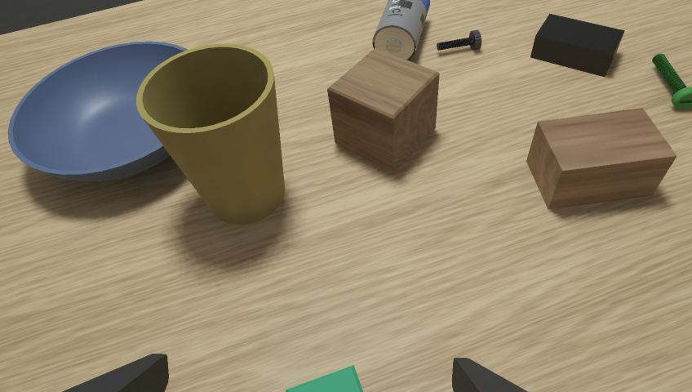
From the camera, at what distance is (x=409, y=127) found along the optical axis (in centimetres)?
29.5

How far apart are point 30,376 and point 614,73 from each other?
0.40 m

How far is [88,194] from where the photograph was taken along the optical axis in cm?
32.1

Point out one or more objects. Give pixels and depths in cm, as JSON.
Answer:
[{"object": "block", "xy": [384, 108], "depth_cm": 27.7}, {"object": "bolt", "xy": [463, 42], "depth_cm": 37.4}, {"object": "battery", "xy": [401, 27], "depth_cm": 35.3}, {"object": "bowl", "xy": [90, 116], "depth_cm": 36.1}, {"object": "cup", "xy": [229, 148], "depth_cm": 23.6}]

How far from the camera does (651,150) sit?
26.1 cm

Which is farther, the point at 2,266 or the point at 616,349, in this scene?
the point at 2,266

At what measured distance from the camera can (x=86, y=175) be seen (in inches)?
11.30

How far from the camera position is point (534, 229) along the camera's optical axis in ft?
0.90

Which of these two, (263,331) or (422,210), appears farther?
(422,210)

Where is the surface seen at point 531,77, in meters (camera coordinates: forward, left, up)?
(0.355, -0.133, 0.084)

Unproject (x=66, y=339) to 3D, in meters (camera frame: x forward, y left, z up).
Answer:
(0.258, 0.145, -0.074)

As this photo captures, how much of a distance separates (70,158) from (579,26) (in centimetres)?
36.6

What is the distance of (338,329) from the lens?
0.25m

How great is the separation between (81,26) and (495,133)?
380 millimetres

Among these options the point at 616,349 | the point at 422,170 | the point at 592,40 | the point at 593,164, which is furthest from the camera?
the point at 592,40

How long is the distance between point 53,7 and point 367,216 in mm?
2287

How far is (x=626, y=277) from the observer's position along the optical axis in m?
0.25

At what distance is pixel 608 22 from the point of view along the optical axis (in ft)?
1.27
